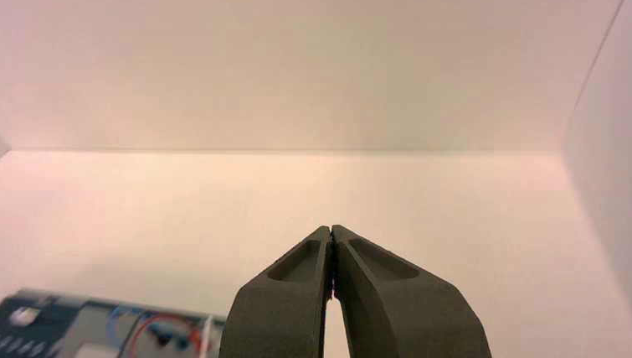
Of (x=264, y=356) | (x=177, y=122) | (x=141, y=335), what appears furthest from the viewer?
(x=177, y=122)

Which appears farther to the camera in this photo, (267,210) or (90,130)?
(90,130)

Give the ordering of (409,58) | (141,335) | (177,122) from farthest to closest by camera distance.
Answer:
(177,122)
(409,58)
(141,335)

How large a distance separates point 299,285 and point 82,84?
65.1 cm

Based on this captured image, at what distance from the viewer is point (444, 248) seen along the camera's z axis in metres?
0.441

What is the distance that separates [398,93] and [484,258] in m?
0.241

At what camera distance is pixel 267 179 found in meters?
0.553

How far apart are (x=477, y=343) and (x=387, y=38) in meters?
0.435

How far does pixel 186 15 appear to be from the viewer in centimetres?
46.6

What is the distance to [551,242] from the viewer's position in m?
0.434

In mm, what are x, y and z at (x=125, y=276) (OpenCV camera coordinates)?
(-251, 128, 460)

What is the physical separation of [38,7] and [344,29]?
43.7cm

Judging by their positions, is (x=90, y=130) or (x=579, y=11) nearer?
(x=579, y=11)

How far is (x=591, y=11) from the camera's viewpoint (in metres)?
0.405

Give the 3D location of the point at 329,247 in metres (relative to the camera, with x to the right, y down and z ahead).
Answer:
(0.004, 0.023, 0.119)

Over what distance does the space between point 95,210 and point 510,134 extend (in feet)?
2.100

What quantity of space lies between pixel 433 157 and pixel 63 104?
2.098ft

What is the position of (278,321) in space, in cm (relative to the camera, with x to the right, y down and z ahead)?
(-0.8, 2.9, 7.1)

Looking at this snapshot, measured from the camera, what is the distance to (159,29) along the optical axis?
48.6 cm

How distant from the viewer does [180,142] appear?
0.635 meters

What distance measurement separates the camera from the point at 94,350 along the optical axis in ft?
1.179

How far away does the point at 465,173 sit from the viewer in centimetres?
51.9

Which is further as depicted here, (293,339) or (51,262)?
(51,262)
